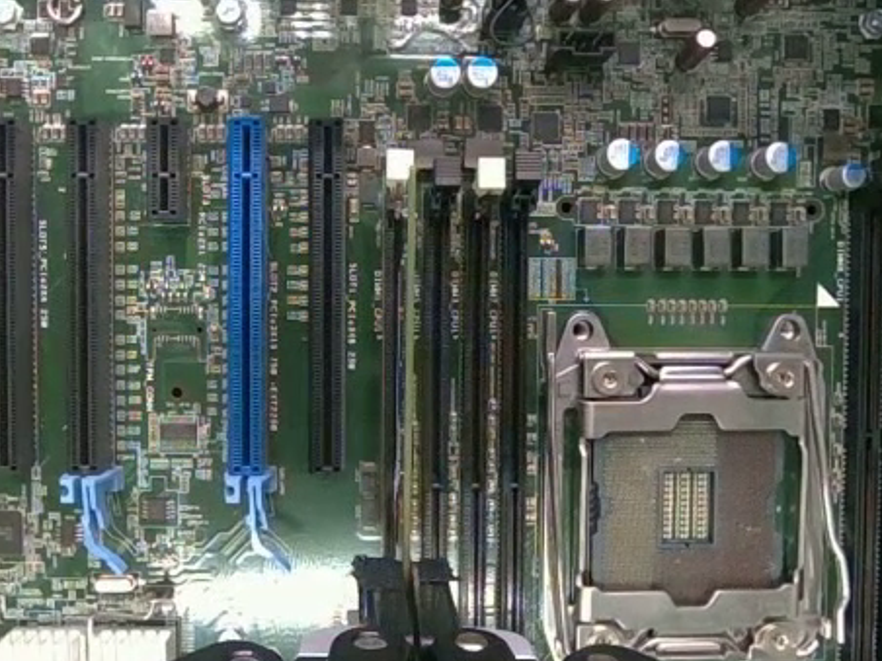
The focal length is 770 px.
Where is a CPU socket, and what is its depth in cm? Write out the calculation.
Position in the image: (689, 541)
Opposite edges: (543, 501), (834, 504)
Span in the image = √((834 - 543)² + (504 - 501)²) = 291 px
Physical span ≈ 7.7 cm
Depth = focal length × physical span / span in the image = 770 × 7.7 / 291 = 20.4 cm
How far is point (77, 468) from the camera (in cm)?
19.7
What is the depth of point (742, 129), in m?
0.204
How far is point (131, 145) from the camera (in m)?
0.201
